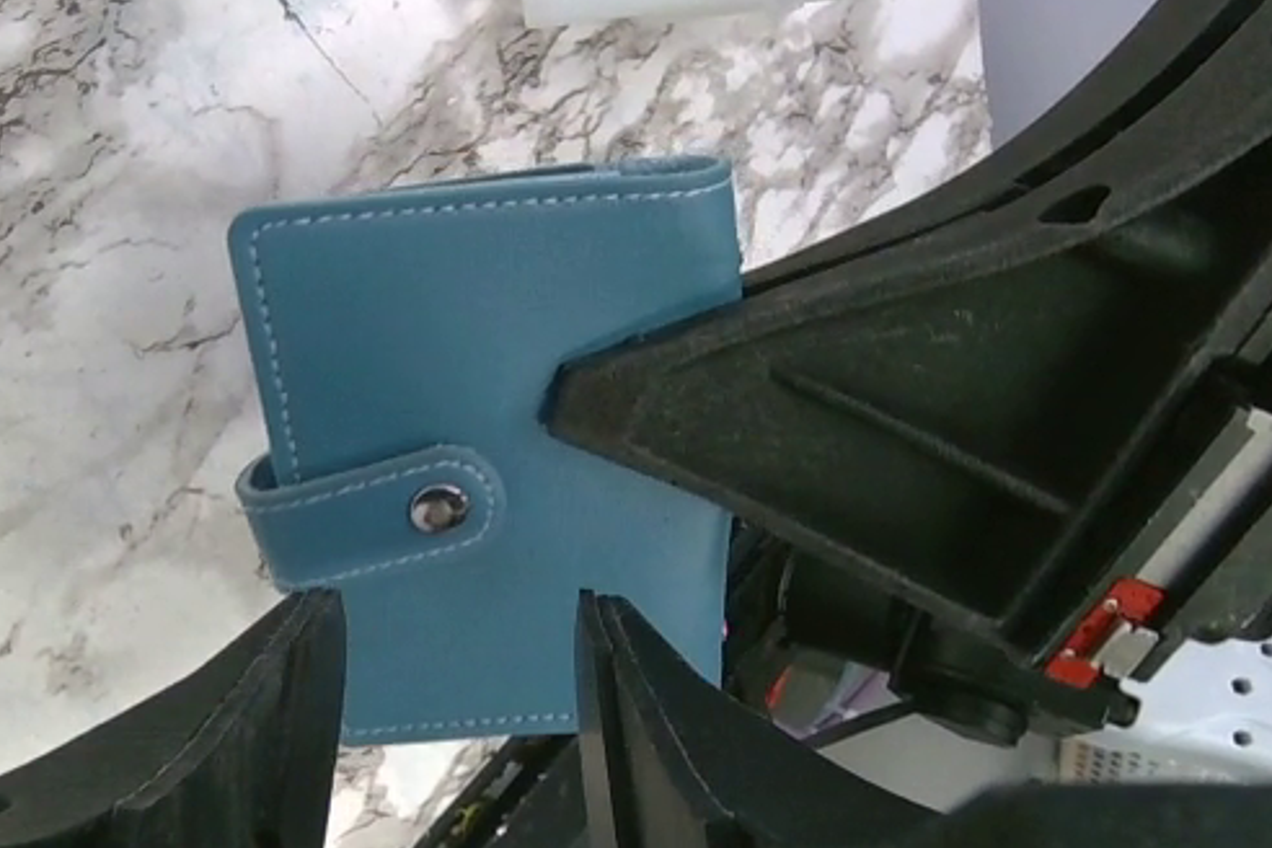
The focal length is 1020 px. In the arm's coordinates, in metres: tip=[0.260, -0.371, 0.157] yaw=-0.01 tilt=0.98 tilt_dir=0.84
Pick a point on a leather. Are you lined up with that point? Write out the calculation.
Leather: pixel (412, 314)
Where the gripper would land if it went straight down: (343, 577)
Error right in the picture ≈ 0.006 m
Error up in the picture ≈ 0.044 m
Picture right, in the arm's axes = (cos(yaw), sin(yaw)) = (cos(-0.01), sin(-0.01)) = (1.000, -0.010)
Picture up, in the arm's axes = (-sin(yaw), cos(yaw)) = (0.010, 1.000)
Move = error right × picture right + error up × picture up = 0.006 × (1.000, -0.010) + 0.044 × (0.010, 1.000) = (0.006, 0.044) m
Target = tip + move = (0.260, -0.371) + (0.006, 0.044) = (0.266, -0.327) m
Distance to move = √(0.006² + 0.044²) = 0.044 m
Lined up (within 0.02 m)? 0.044 ≥ 0.02, so no
